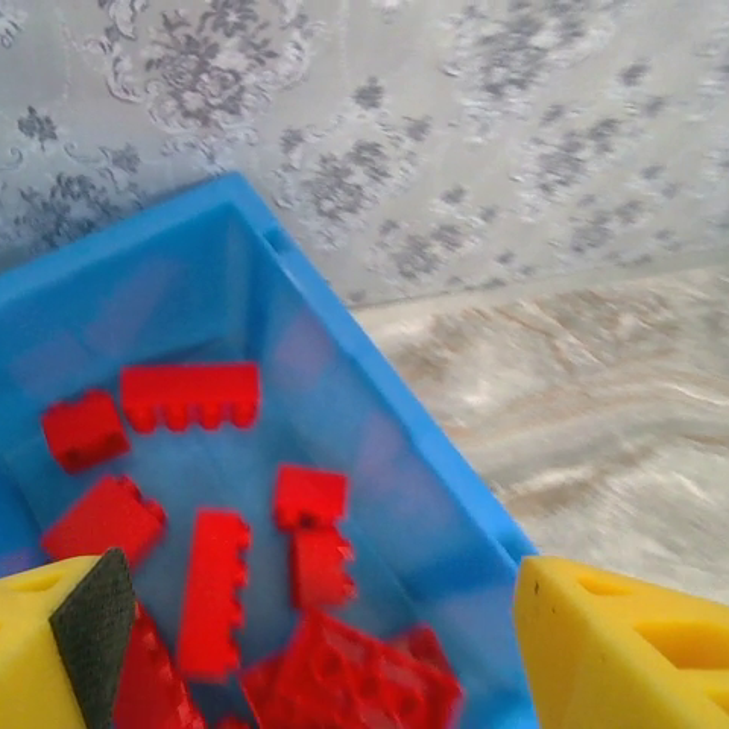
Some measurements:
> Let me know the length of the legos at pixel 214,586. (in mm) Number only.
65
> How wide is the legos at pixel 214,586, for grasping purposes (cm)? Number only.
2.1
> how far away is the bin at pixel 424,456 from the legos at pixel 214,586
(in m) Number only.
0.107
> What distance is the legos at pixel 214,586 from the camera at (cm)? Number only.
24.2
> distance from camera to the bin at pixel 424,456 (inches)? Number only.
7.8
